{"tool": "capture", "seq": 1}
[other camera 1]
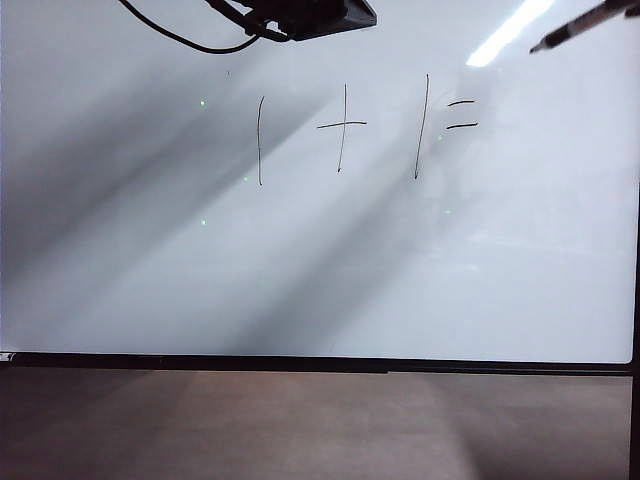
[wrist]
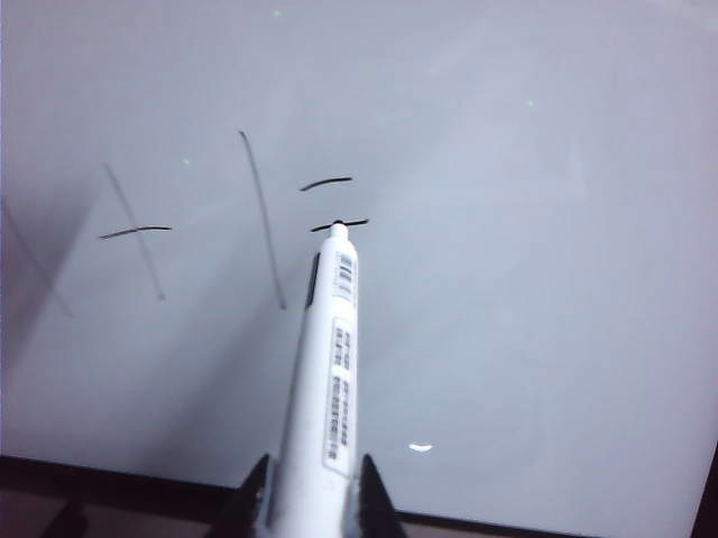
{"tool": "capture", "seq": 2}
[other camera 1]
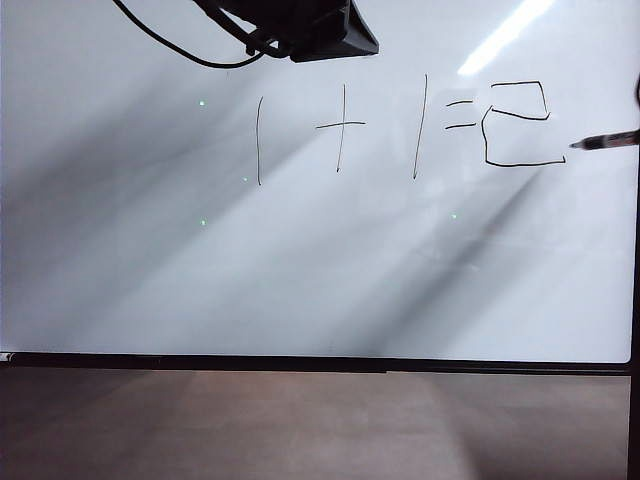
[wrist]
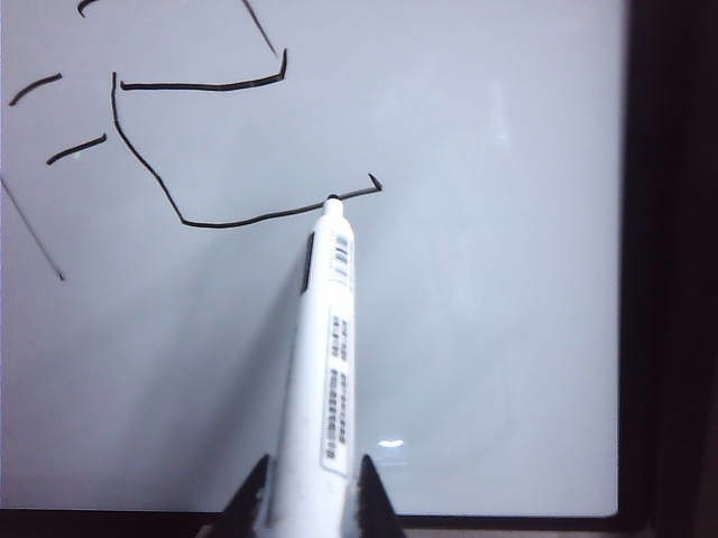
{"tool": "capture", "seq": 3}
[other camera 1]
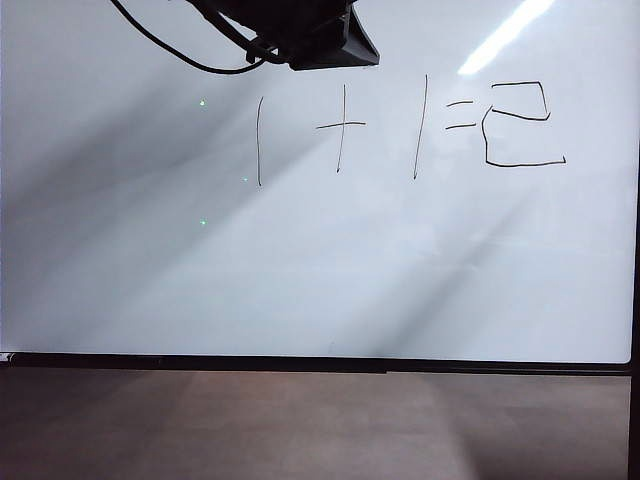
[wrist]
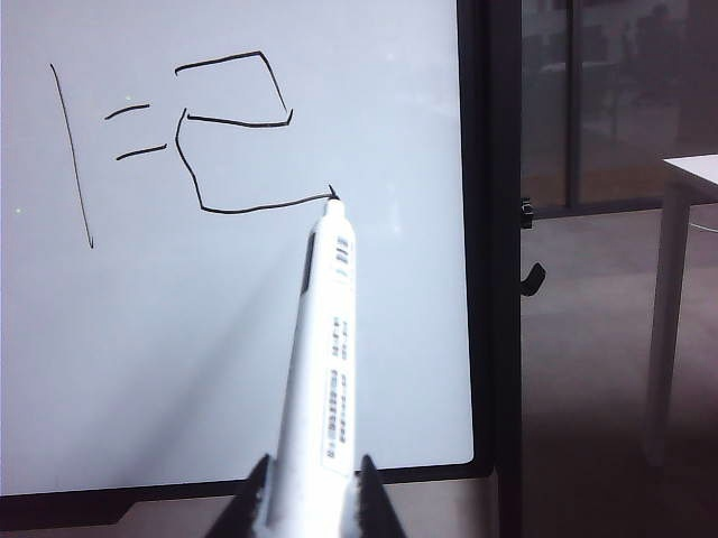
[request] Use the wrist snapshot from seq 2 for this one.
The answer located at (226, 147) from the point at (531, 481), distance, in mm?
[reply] 267 mm
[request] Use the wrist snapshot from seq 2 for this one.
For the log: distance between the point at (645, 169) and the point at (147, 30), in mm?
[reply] 193 mm
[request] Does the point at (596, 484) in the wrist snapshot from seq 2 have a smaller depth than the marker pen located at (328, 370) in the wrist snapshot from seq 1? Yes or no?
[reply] no
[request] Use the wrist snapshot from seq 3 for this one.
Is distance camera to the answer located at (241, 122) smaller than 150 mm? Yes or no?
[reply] no
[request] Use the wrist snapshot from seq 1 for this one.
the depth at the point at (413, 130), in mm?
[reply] 266 mm
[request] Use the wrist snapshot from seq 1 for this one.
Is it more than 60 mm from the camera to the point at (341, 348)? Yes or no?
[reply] yes
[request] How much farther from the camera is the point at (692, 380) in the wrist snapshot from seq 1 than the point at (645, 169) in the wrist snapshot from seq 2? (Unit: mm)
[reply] 123 mm
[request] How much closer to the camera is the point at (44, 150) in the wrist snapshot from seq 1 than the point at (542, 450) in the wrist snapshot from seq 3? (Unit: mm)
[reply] 1097 mm
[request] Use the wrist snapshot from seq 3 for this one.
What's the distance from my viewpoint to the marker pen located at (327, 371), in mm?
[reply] 109 mm
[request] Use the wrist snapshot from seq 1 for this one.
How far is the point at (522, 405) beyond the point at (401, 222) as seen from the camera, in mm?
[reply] 58 mm
